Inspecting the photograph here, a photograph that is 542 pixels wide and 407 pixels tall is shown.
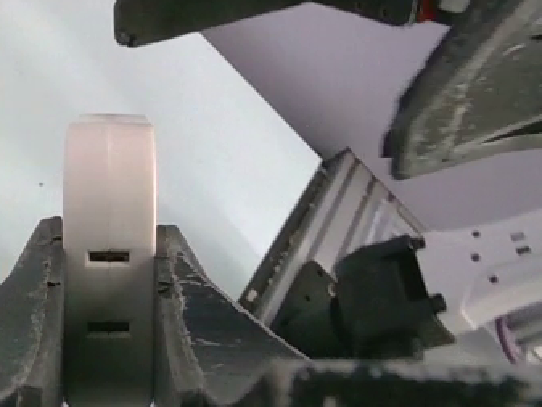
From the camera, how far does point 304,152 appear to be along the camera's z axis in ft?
2.646

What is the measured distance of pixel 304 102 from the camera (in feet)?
2.780

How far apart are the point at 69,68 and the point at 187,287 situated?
55.1 centimetres

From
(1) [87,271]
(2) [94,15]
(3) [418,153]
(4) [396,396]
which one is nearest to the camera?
(4) [396,396]

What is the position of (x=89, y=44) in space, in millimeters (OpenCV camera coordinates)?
(-176, -154, 645)

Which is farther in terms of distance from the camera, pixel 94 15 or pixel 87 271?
pixel 94 15

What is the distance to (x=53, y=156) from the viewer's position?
54.5 centimetres

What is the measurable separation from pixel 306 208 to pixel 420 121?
0.629 m

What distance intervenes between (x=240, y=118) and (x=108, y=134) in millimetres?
640

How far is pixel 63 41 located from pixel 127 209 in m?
0.549

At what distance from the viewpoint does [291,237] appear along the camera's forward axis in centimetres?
71.3

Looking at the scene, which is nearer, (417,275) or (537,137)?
(537,137)

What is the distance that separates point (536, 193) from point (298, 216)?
0.267 metres

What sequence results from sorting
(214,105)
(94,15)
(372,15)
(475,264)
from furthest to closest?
1. (214,105)
2. (94,15)
3. (475,264)
4. (372,15)

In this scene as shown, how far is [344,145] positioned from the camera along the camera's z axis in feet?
2.834

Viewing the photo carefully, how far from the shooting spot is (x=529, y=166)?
0.805 m

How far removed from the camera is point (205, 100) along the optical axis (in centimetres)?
72.6

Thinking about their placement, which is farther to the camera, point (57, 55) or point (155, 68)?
point (155, 68)

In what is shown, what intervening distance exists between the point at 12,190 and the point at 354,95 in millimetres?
449

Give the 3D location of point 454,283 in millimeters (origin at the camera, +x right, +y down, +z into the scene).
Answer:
(122, 54, 518)

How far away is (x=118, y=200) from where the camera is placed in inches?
4.77

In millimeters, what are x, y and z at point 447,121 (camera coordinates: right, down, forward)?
(31, -15, 133)

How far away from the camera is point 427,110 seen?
128 mm
